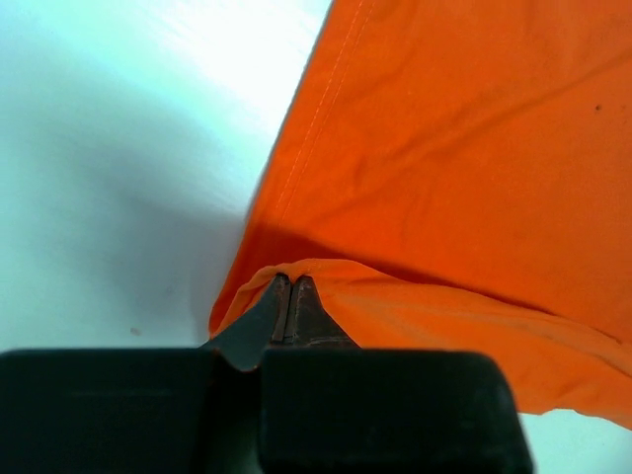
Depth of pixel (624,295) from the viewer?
Roughly 0.306 metres.
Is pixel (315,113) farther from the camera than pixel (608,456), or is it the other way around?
Pixel (608,456).
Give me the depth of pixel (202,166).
The depth is 0.192 metres.
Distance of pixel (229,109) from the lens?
About 0.187 metres from the camera.
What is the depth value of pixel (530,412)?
Estimated at 0.327 metres.
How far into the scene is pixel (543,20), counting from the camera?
It's about 0.213 metres away.
